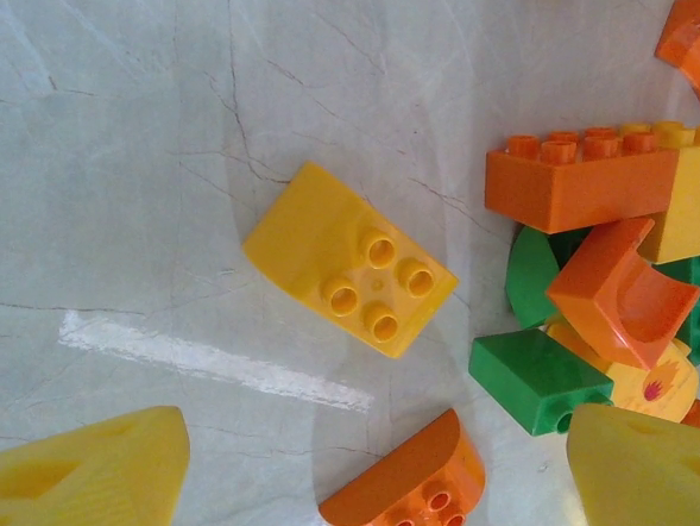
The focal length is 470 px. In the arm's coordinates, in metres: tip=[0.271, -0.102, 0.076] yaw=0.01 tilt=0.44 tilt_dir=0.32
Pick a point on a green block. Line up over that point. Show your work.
Green block: pixel (535, 377)
Spot straight below the gripper: (297, 311)
Offset right in the image ≈ 0.071 m
Offset up in the image ≈ -0.026 m
Image right, in the arm's axes = (cos(yaw), sin(yaw)) = (cos(0.01), sin(0.01)) = (1.000, 0.010)
Image up, in the arm's axes = (-sin(yaw), cos(yaw)) = (-0.010, 1.000)
Move = offset right · image right + offset up · image up = 0.071 · (1.000, 0.010) + (-0.026) · (-0.010, 1.000) = (0.071, -0.025) m
Goal = tip + move = (0.271, -0.102) + (0.071, -0.025) = (0.342, -0.127) m
Distance to move = √(0.071² + (-0.025)²) = 0.075 m
Lined up to begin with (within 0.02 m)? 0.075 ≥ 0.02, so no
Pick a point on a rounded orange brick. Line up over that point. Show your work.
Rounded orange brick: pixel (404, 490)
Spot straight below the gripper: (297, 311)
Offset right in the image ≈ 0.030 m
Offset up in the image ≈ -0.069 m
Image right, in the arm's axes = (cos(yaw), sin(yaw)) = (cos(0.01), sin(0.01)) = (1.000, 0.010)
Image up, in the arm's axes = (-sin(yaw), cos(yaw)) = (-0.010, 1.000)
Move = offset right · image right + offset up · image up = 0.030 · (1.000, 0.010) + (-0.069) · (-0.010, 1.000) = (0.031, -0.069) m
Goal = tip + move = (0.271, -0.102) + (0.031, -0.069) = (0.302, -0.171) m
Distance to move = √(0.031² + (-0.069)²) = 0.076 m
Lined up to begin with (within 0.02 m)? 0.076 ≥ 0.02, so no
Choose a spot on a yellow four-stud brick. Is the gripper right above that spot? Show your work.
Yellow four-stud brick: pixel (351, 257)
Spot straight below the gripper: (297, 311)
Offset right in the image ≈ 0.011 m
Offset up in the image ≈ 0.022 m
Image right, in the arm's axes = (cos(yaw), sin(yaw)) = (cos(0.01), sin(0.01)) = (1.000, 0.010)
Image up, in the arm's axes = (-sin(yaw), cos(yaw)) = (-0.010, 1.000)
Move = offset right · image right + offset up · image up = 0.011 · (1.000, 0.010) + 0.022 · (-0.010, 1.000) = (0.011, 0.022) m
Goal = tip + move = (0.271, -0.102) + (0.011, 0.022) = (0.282, -0.080) m
Distance to move = √(0.011² + 0.022²) = 0.025 m
Lined up (within 0.02 m)? 0.025 ≥ 0.02, so no
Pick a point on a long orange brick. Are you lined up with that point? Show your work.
Long orange brick: pixel (580, 187)
Spot straight below the gripper: (297, 311)
Offset right in the image ≈ 0.073 m
Offset up in the image ≈ 0.038 m
Image right, in the arm's axes = (cos(yaw), sin(yaw)) = (cos(0.01), sin(0.01)) = (1.000, 0.010)
Image up, in the arm's axes = (-sin(yaw), cos(yaw)) = (-0.010, 1.000)
Move = offset right · image right + offset up · image up = 0.073 · (1.000, 0.010) + 0.038 · (-0.010, 1.000) = (0.073, 0.039) m
Goal = tip + move = (0.271, -0.102) + (0.073, 0.039) = (0.344, -0.063) m
Distance to move = √(0.073² + 0.039²) = 0.083 m
Lined up (within 0.02 m)? 0.083 ≥ 0.02, so no
